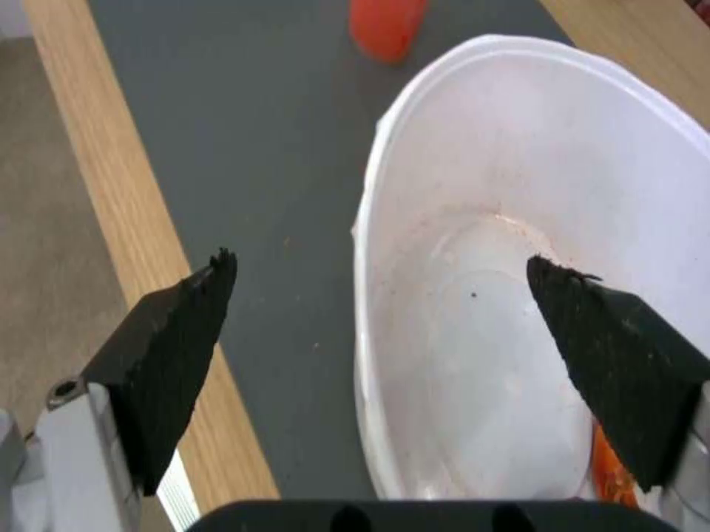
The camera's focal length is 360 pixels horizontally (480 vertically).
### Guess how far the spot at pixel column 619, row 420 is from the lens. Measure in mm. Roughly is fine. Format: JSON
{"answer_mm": 87}

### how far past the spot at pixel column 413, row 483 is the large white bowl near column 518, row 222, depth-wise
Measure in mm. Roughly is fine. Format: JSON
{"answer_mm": 65}

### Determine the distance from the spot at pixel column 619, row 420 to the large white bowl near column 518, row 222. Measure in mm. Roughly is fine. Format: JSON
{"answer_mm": 179}

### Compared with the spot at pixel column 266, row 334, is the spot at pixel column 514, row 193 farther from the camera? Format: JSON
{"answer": true}

